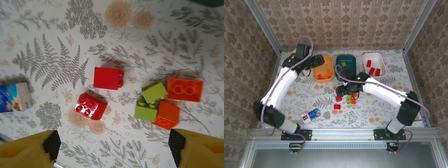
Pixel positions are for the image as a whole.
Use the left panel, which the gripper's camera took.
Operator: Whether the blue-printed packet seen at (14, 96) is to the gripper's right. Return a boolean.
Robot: false
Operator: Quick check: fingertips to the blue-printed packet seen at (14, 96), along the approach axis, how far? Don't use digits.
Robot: fourteen centimetres
